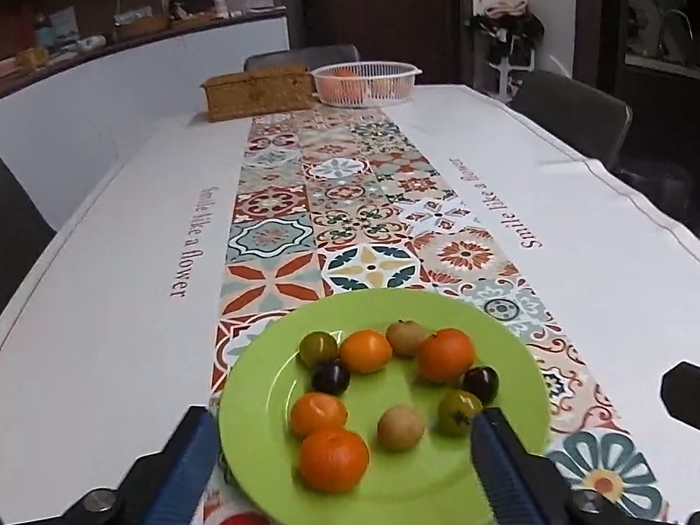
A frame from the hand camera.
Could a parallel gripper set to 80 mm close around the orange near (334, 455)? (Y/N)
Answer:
Y
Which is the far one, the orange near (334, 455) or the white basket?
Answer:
the white basket
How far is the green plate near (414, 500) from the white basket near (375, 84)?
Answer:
about 955 mm
